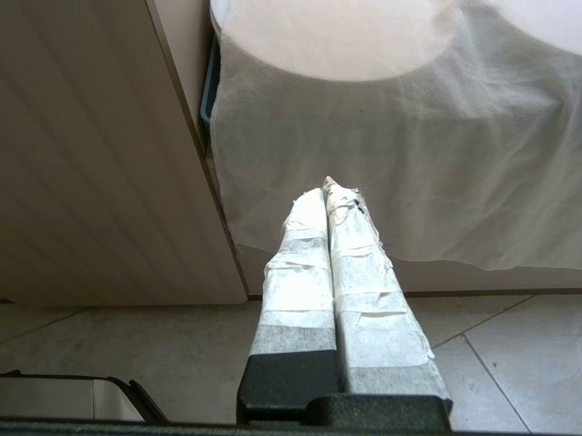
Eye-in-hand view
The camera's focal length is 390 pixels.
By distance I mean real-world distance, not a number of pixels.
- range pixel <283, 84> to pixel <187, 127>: 90 mm
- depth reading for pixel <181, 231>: 476 mm
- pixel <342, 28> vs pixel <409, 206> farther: Pixel <409, 206>
